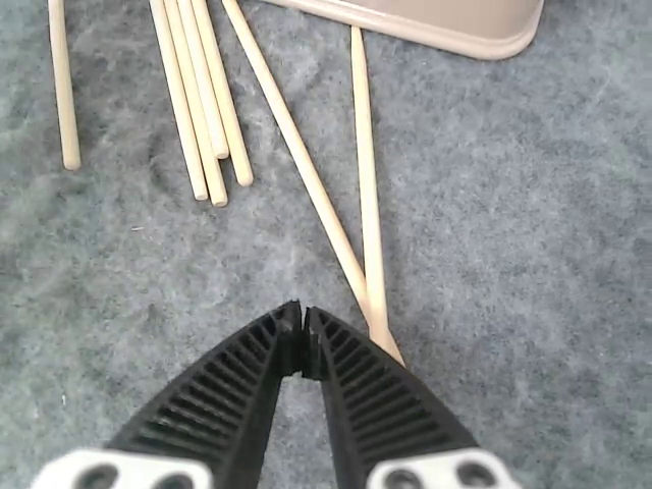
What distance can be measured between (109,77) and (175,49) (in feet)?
0.09

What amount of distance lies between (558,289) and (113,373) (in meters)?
0.15

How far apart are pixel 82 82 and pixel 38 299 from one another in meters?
0.09

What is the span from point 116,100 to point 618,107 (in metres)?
0.19

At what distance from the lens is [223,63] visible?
18.4cm

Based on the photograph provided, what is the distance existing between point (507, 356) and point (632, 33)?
0.453 feet

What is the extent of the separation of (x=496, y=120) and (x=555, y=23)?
5.1cm

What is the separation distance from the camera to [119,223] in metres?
0.17

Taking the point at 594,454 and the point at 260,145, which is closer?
the point at 594,454

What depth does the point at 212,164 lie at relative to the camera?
0.545 feet

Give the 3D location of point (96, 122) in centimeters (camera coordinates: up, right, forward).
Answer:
(4.7, -9.2, 17.8)

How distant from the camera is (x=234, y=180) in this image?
168mm

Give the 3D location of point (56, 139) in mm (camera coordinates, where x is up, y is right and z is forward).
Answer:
(41, -107, 176)

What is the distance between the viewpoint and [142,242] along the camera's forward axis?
6.40 inches

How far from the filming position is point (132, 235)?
0.16m

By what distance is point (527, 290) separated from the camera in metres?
0.15

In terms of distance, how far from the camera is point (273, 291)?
0.15 m

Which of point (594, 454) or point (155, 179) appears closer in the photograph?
point (594, 454)

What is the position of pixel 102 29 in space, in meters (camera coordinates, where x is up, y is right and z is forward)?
(0.090, -0.097, 0.191)

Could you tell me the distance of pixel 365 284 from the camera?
0.497 feet
